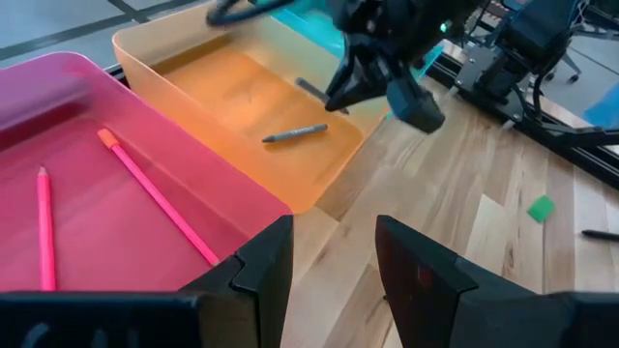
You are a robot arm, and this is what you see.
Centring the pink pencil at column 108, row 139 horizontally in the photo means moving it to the right.
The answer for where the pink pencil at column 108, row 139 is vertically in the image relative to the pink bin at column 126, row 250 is up.
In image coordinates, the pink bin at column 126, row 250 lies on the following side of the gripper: left.
